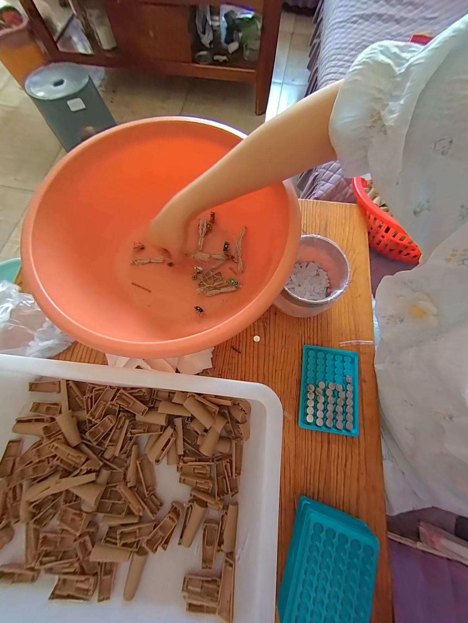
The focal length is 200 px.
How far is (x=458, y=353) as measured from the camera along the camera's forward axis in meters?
0.170

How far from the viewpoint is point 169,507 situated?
0.293 meters

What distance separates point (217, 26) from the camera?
1.181 meters

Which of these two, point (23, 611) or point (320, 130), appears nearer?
point (320, 130)

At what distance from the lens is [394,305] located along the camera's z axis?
0.747 feet

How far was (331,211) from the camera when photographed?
43.9cm

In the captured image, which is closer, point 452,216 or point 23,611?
point 452,216

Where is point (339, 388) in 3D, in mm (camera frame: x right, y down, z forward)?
(177, 129, 341)

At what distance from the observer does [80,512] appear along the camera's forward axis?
27.6cm

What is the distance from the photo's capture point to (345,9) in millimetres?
823

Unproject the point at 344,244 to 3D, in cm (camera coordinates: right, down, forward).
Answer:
(22.7, -13.9, 42.1)

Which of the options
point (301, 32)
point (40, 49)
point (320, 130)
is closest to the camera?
point (320, 130)

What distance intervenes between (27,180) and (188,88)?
1.058m

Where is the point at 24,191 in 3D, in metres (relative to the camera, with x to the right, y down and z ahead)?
(-1.084, -0.624, 1.059)

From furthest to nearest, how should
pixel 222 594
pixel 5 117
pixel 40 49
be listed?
pixel 5 117, pixel 40 49, pixel 222 594

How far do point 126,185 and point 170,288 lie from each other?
18.6cm

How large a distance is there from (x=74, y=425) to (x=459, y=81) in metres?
0.534

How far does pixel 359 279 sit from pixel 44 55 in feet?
6.257

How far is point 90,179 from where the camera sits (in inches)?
12.25

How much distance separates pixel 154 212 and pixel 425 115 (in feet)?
1.260

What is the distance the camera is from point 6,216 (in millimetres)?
1007

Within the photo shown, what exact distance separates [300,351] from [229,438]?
18.4 centimetres

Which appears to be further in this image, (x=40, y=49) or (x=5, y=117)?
(x=5, y=117)
